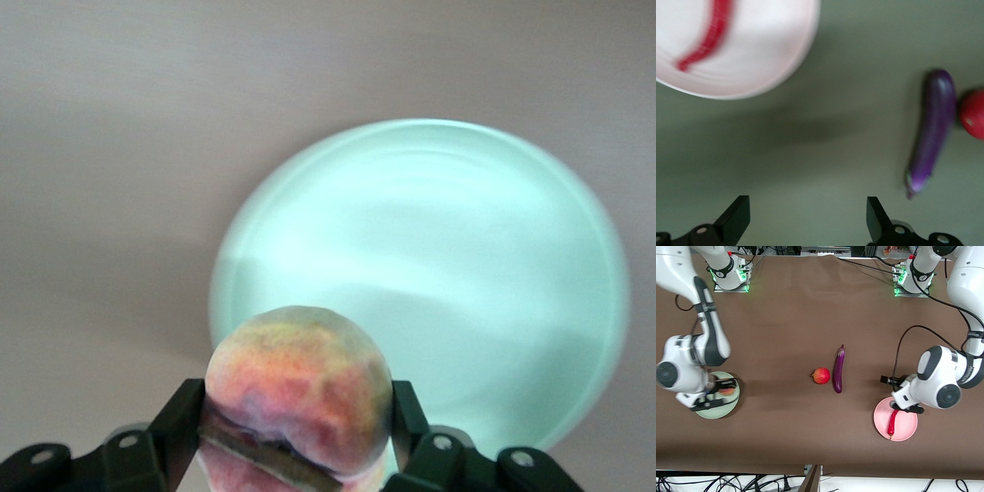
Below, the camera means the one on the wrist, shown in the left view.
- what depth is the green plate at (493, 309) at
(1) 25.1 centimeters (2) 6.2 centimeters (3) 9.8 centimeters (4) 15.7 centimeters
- 1
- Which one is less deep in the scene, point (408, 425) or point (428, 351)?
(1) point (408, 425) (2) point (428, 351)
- 1
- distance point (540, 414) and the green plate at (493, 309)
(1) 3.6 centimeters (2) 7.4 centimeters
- 2
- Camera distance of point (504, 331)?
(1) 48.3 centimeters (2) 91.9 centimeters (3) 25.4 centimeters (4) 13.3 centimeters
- 3
